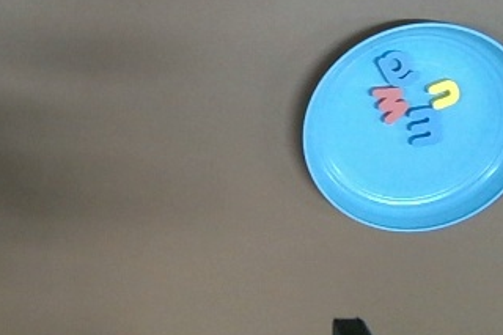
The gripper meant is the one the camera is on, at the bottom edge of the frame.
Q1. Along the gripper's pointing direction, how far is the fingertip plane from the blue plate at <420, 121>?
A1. Still 14.8 inches.

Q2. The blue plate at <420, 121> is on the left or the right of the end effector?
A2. I'd say right.

